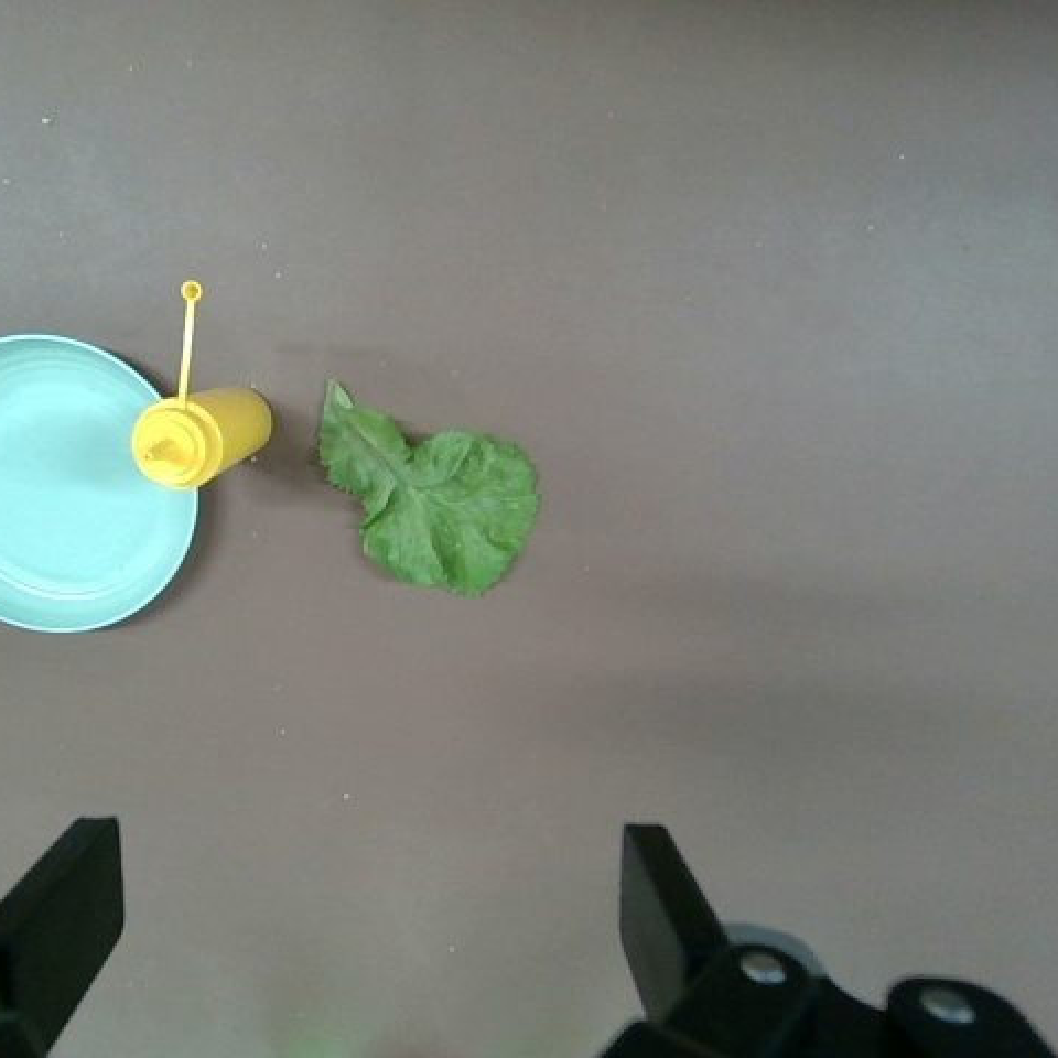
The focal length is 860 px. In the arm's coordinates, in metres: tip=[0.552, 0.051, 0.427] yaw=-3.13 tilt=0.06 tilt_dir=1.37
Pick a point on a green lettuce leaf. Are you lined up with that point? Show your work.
Green lettuce leaf: pixel (452, 501)
Where the gripper would land: (420, 513)
Offset right in the image: about 0.022 m
Offset up in the image: about 0.008 m
Image right, in the arm's axes = (cos(yaw), sin(yaw)) = (cos(-3.13), sin(-3.13)) = (-1.000, -0.012)
Image up, in the arm's axes = (-sin(yaw), cos(yaw)) = (0.012, -1.000)
Move = offset right * image right + offset up * image up = 0.022 * (-1.000, -0.012) + 0.008 * (0.012, -1.000) = (-0.022, -0.008) m
Target = tip + move = (0.552, 0.051) + (-0.022, -0.008) = (0.530, 0.043) m
Distance to move = sqrt((-0.022)^2 + (-0.008)^2) = 0.023 m
Lined up (within 0.02 m)? 0.023 >= 0.02, so no
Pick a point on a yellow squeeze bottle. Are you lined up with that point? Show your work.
Yellow squeeze bottle: pixel (188, 439)
Where the gripper would land: (420, 513)
Offset right in the image: about -0.112 m
Offset up in the image: about 0.061 m
Image right, in the arm's axes = (cos(yaw), sin(yaw)) = (cos(-3.13), sin(-3.13)) = (-1.000, -0.012)
Image up, in the arm's axes = (-sin(yaw), cos(yaw)) = (0.012, -1.000)
Move = offset right * image right + offset up * image up = -0.112 * (-1.000, -0.012) + 0.061 * (0.012, -1.000) = (0.113, -0.060) m
Target = tip + move = (0.552, 0.051) + (0.113, -0.060) = (0.665, -0.009) m
Distance to move = sqrt(0.113^2 + (-0.060)^2) = 0.128 m
Lined up (within 0.02 m)? 0.128 >= 0.02, so no
